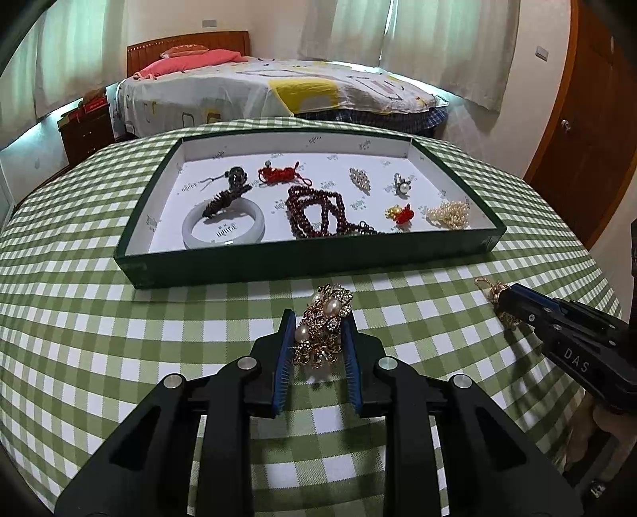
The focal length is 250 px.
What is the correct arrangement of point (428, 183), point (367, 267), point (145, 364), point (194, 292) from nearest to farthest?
point (145, 364) < point (194, 292) < point (367, 267) < point (428, 183)

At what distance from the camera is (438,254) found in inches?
7.52

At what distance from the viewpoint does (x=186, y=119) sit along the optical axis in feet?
2.12

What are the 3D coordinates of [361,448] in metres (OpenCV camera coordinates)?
(0.022, 0.098, 0.096)

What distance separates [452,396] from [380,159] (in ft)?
1.07

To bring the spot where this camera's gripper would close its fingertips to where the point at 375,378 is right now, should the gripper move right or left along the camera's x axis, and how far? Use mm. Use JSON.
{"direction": "right", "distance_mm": 19}

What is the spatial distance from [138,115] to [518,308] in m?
1.70

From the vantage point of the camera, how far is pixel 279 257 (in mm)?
149

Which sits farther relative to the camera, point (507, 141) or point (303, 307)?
point (507, 141)

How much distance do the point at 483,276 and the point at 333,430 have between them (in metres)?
0.18

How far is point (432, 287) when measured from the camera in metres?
0.18

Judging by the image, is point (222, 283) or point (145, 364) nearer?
point (145, 364)

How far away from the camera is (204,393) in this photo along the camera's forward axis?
2.54 inches

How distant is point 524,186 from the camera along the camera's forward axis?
1.409 ft

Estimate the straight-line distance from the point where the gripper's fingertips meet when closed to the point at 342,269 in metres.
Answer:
0.05

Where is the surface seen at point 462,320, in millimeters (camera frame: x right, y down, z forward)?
(107, 48, 157)

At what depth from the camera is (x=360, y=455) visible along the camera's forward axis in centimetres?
9.4

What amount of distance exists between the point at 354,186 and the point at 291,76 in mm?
524

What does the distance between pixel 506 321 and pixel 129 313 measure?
28.8 centimetres

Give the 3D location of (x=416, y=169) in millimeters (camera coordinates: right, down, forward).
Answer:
(141, -126, 320)

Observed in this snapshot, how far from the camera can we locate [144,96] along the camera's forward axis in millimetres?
819

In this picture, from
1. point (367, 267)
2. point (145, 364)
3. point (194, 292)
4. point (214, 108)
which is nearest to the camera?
point (145, 364)

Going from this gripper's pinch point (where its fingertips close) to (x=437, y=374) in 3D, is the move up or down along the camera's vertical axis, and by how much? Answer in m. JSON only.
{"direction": "down", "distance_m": 0.039}

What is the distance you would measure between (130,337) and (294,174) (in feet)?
0.70

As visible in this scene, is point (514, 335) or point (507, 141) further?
point (507, 141)

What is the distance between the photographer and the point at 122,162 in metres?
0.27

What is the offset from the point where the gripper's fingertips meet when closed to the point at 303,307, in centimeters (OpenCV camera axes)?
(-1.0, -0.3, 2.3)
